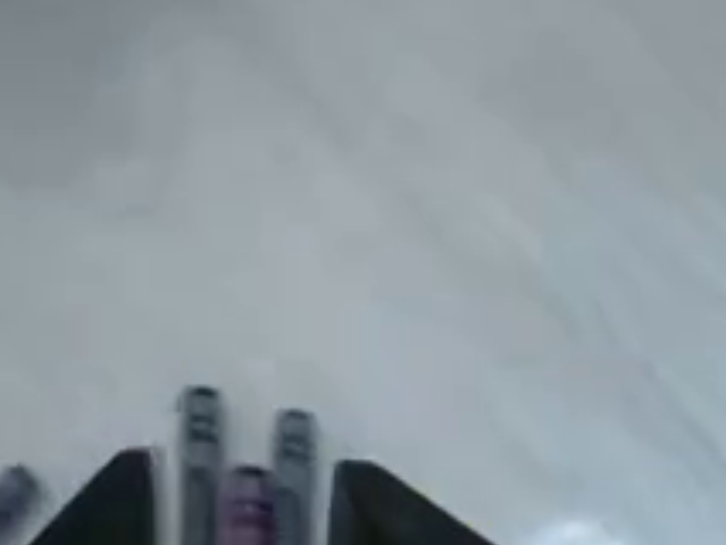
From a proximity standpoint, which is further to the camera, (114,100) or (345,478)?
(114,100)

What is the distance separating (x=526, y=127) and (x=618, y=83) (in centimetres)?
2.5

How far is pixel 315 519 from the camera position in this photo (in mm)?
235

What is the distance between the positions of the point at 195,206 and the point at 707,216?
0.12 meters

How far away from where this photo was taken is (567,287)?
10.28 inches

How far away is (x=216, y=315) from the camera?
10.44 inches

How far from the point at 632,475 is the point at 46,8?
213mm

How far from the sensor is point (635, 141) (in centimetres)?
28.0

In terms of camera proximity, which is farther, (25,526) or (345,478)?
(25,526)

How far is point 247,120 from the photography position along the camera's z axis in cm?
29.6

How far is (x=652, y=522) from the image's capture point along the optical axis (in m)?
0.23

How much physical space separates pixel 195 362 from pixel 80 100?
3.69 inches

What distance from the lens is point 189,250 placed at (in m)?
0.28

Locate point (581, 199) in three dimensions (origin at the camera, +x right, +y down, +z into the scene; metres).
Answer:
(0.049, -0.017, 0.273)

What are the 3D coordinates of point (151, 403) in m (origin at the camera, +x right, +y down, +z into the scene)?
(-0.050, 0.031, 0.254)

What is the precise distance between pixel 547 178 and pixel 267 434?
0.09 metres

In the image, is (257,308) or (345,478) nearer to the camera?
(345,478)

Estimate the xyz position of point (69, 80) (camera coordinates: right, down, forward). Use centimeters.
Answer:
(-8.4, -5.6, 31.1)

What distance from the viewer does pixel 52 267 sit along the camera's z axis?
0.910 feet

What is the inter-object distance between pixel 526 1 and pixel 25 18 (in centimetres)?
14.4

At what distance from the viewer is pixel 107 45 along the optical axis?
316 mm
